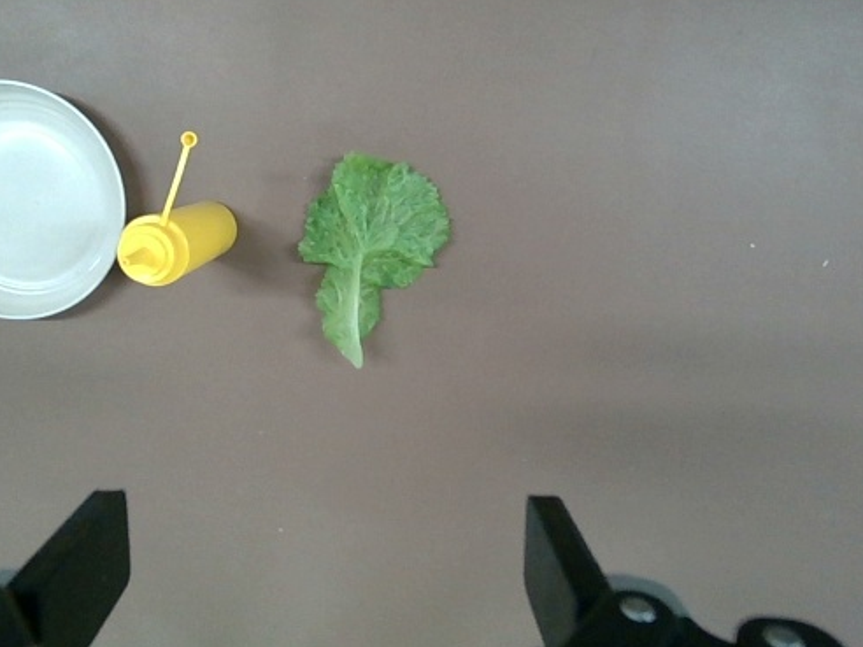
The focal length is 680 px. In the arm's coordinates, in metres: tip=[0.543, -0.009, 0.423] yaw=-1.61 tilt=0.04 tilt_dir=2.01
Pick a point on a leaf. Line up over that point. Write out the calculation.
Leaf: pixel (379, 227)
Where the gripper would land: (377, 270)
Error right in the image ≈ 0.003 m
Error up in the image ≈ 0.037 m
Image right, in the arm's axes = (cos(yaw), sin(yaw)) = (cos(-1.61), sin(-1.61)) = (-0.039, -0.999)
Image up, in the arm's axes = (-sin(yaw), cos(yaw)) = (0.999, -0.039)
Move = error right · image right + error up · image up = 0.003 · (-0.039, -0.999) + 0.037 · (0.999, -0.039) = (0.037, -0.004) m
New position = tip + move = (0.543, -0.009) + (0.037, -0.004) = (0.580, -0.013) m
Length of the move = √(0.037² + (-0.004)²) = 0.037 m
Lined up before moving (within 0.02 m)? 0.037 ≥ 0.02, so no
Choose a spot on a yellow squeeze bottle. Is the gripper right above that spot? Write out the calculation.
Yellow squeeze bottle: pixel (169, 244)
Where the gripper would land: (377, 270)
Error right in the image ≈ -0.130 m
Error up in the image ≈ 0.038 m
Image right, in the arm's axes = (cos(yaw), sin(yaw)) = (cos(-1.61), sin(-1.61)) = (-0.039, -0.999)
Image up, in the arm's axes = (-sin(yaw), cos(yaw)) = (0.999, -0.039)
Move = error right · image right + error up · image up = -0.130 · (-0.039, -0.999) + 0.038 · (0.999, -0.039) = (0.043, 0.128) m
New position = tip + move = (0.543, -0.009) + (0.043, 0.128) = (0.586, 0.119) m
Length of the move = √(0.043² + 0.128²) = 0.135 m
Lined up (within 0.02 m)? 0.135 ≥ 0.02, so no
